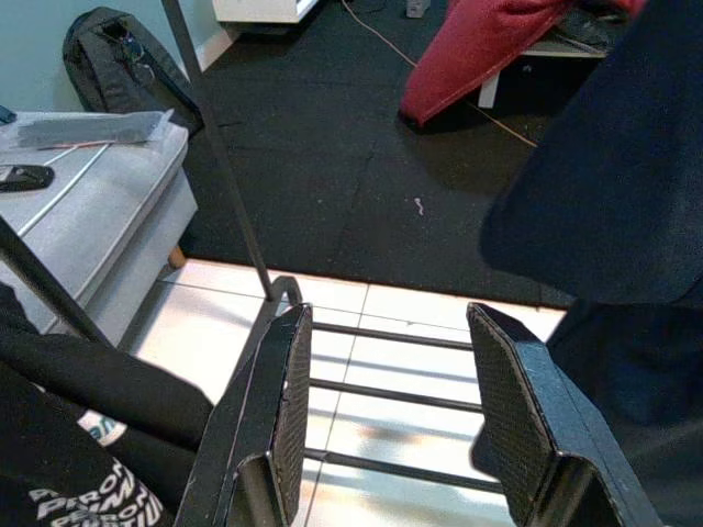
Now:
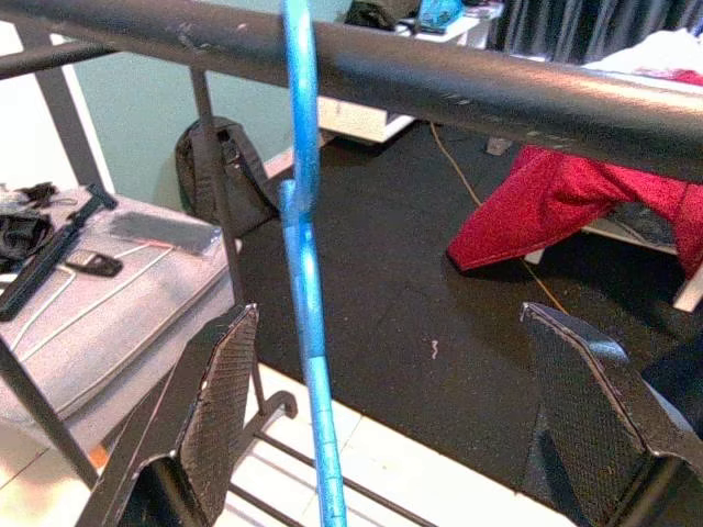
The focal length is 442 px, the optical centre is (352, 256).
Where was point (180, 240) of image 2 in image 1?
[115, 133]
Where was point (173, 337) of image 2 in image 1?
[143, 247]
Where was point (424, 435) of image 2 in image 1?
[436, 283]
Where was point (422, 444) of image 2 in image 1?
[437, 291]
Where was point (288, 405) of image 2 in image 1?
[290, 292]
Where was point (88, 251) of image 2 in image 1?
[3, 166]
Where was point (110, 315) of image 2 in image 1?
[61, 223]
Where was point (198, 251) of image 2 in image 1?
[142, 140]
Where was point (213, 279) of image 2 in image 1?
[171, 169]
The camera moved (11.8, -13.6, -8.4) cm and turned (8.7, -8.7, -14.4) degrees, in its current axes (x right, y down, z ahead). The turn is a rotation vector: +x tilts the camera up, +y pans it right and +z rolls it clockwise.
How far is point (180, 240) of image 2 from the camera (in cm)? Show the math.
Match in image 1: (115, 133)
Lens distortion: small
With the camera's turn undone = (115, 133) rotated by (-8.7, 8.7, 14.4) degrees = (227, 166)
Shift in y = 166 - 240 = -74 px
Pixels from centre = 166 - 256 = -90 px
Depth = (focal length * move down - pixels from centre * move ahead) / shift = (442 * (-13.6) - (-90) * (-8.4)) / (-74) = (-6011.2 - 756) / (-74) = -6767.2 / (-74) = 91.4 cm
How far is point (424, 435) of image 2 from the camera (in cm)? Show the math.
Match in image 1: (436, 283)
Lens distortion: small
With the camera's turn undone = (436, 283) rotated by (-8.7, 8.7, 14.4) degrees = (492, 384)
Shift in x = 492 - 424 = 68 px
Pixels from centre = 492 - 352 = 140 px
Depth = (focal length * move right - pixels from centre * move ahead) / shift = (442 * 11.8 - 140 * (-8.4)) / 68 = (5215.6 - (-1176)) / 68 = 6391.6 / 68 = 94.0 cm
